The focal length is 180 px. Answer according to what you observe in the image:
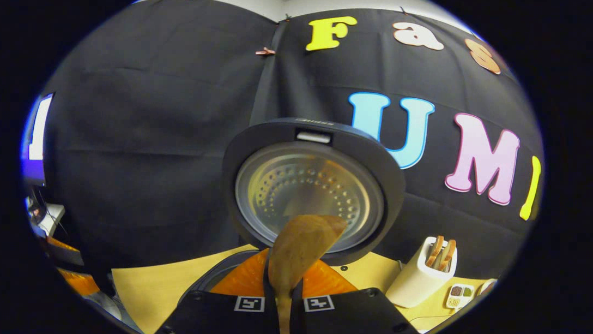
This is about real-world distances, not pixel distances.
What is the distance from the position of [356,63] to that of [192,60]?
2.568 feet

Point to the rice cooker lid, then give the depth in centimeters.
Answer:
(313, 190), 20.4 centimeters

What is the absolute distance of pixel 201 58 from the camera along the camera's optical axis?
0.640 m

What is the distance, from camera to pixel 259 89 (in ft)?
2.684

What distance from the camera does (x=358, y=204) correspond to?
191 millimetres

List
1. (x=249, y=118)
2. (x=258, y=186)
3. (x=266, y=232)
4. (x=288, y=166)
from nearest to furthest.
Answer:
1. (x=288, y=166)
2. (x=258, y=186)
3. (x=266, y=232)
4. (x=249, y=118)

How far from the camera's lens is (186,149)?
77.2 centimetres

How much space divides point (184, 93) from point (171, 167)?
0.441 meters

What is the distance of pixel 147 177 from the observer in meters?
0.634

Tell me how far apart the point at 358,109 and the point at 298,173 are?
1.769ft

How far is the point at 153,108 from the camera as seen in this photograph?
0.570 meters

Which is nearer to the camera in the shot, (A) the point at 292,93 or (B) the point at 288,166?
(B) the point at 288,166

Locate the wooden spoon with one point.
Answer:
[299,250]

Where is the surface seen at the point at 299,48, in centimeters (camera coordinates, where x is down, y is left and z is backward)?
(-67.6, -3.2, -69.3)

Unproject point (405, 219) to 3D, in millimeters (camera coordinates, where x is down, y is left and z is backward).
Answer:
(211, -404, -522)

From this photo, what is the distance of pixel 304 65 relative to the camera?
2.295ft

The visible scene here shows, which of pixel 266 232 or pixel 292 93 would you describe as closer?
pixel 266 232

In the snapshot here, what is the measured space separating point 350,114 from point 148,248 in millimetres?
1342

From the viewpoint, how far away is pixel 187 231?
2.824 feet
